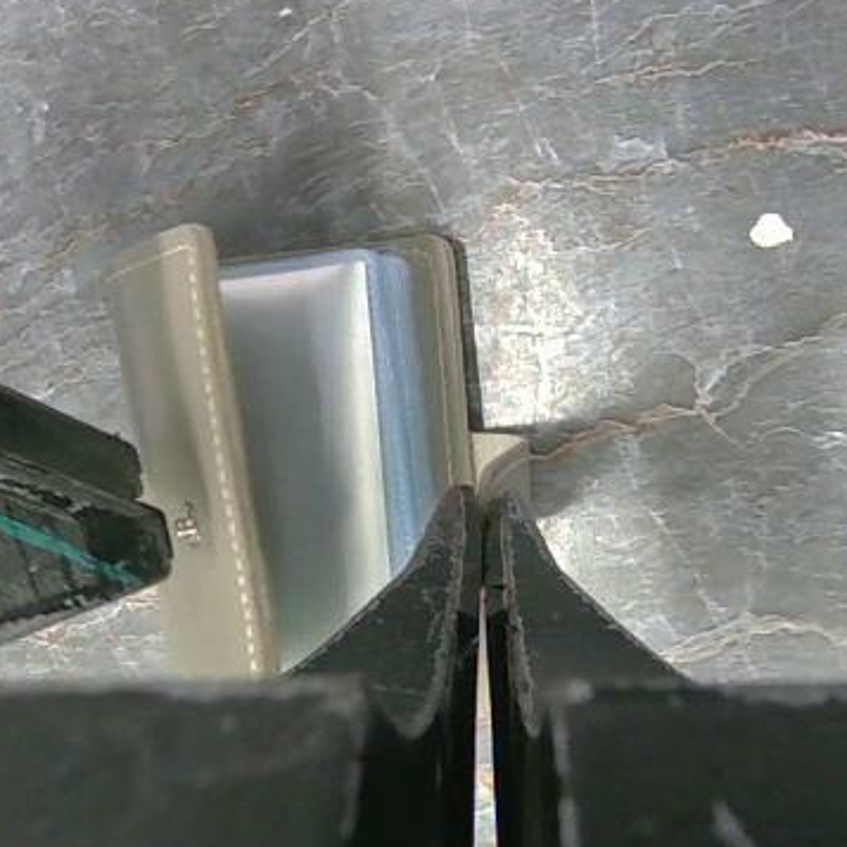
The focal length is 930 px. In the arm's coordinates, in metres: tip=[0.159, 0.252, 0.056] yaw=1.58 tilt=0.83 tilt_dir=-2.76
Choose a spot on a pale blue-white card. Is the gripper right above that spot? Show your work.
Pale blue-white card: at (307, 416)
Spot straight below the gripper: (567, 464)
Offset right in the picture ~ -0.052 m
Offset up in the picture ~ 0.010 m
Picture right, in the arm's axes = (cos(yaw), sin(yaw)) = (cos(1.58), sin(1.58)) = (-0.009, 1.000)
Picture up, in the arm's axes = (-sin(yaw), cos(yaw)) = (-1.000, -0.009)
Move = offset right * picture right + offset up * picture up = -0.052 * (-0.009, 1.000) + 0.010 * (-1.000, -0.009) = (-0.010, -0.052) m
Goal = tip + move = (0.159, 0.252) + (-0.010, -0.052) = (0.149, 0.200) m
Length of the move = sqrt((-0.010)**2 + (-0.052)**2) = 0.053 m
Lined up (within 0.02 m)? 0.053 >= 0.02, so no
